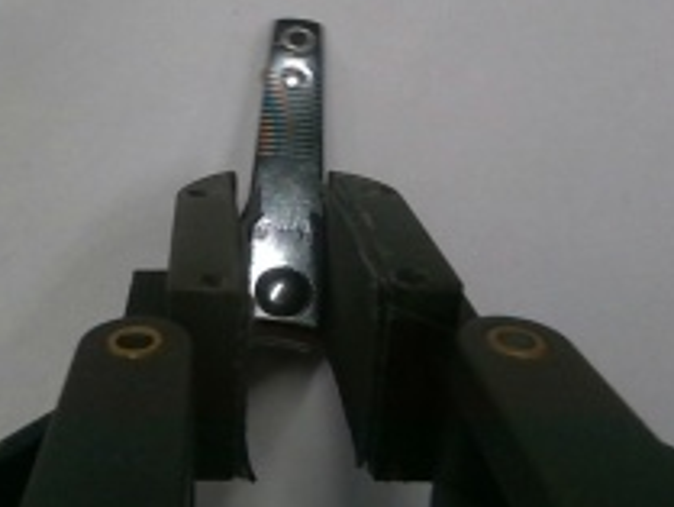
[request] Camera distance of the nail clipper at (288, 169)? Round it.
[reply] 0.10 m
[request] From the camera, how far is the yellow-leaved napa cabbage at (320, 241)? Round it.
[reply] no yellow-leaved napa cabbage in this image
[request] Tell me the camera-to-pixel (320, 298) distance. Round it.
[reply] 0.09 m
